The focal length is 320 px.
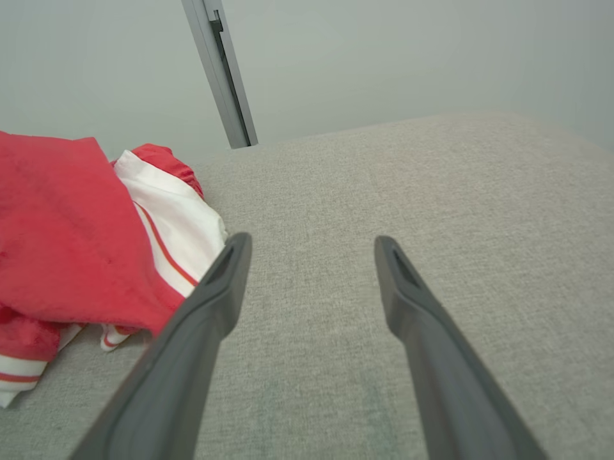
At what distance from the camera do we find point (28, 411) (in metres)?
0.160

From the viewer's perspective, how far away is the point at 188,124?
66.1 centimetres

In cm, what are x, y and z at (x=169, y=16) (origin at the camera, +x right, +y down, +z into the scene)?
(-24.2, -37.6, 54.2)

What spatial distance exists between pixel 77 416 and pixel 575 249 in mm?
295

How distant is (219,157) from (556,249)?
1.136 ft

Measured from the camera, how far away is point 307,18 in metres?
0.544

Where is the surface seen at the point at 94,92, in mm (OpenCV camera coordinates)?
(-420, -272, 615)

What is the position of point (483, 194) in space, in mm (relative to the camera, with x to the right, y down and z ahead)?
(138, -28, 237)

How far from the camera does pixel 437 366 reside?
0.214ft

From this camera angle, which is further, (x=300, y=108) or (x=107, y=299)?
(x=300, y=108)

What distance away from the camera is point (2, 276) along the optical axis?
0.169m

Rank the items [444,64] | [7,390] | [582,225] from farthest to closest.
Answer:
[444,64], [582,225], [7,390]

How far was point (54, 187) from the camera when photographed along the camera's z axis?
0.198m

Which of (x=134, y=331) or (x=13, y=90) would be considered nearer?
(x=134, y=331)

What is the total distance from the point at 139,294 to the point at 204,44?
560mm

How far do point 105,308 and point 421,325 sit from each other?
0.541ft

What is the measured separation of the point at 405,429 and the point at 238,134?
0.651m

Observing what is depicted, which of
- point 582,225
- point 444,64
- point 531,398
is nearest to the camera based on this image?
point 531,398

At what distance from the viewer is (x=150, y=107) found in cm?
63.7

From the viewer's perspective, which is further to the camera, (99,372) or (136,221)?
(136,221)

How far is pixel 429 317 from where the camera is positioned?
0.074m

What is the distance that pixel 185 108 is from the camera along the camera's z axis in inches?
25.16
